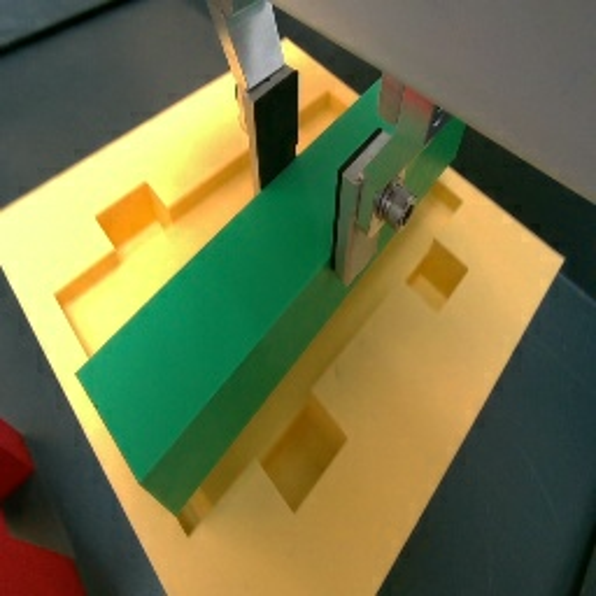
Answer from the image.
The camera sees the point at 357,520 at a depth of 14.0 cm.
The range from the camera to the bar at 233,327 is 11.7 cm.
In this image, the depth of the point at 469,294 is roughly 19.0 cm.
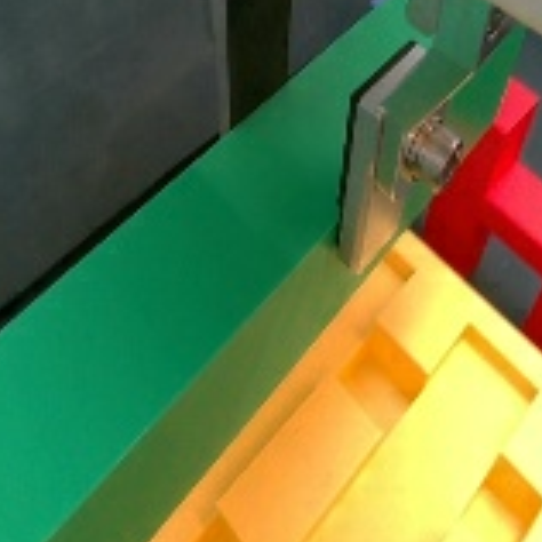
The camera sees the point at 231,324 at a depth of 11.8 cm.
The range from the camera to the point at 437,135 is 10.5 cm.
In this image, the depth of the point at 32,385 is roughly 10.8 cm.
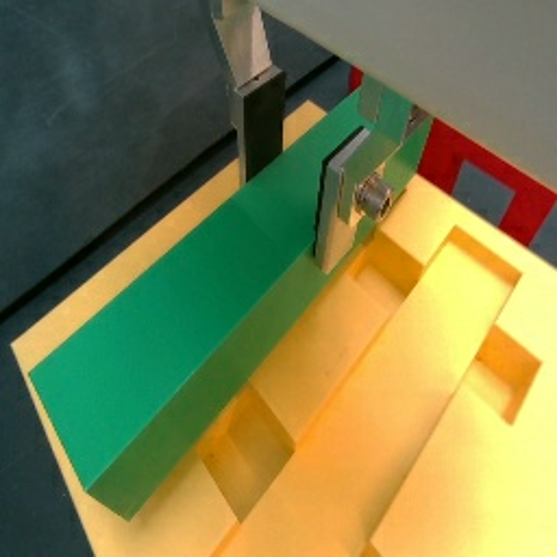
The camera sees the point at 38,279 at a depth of 25.5 cm.
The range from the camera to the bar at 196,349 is 11.0 cm.
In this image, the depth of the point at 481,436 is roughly 14.4 cm.
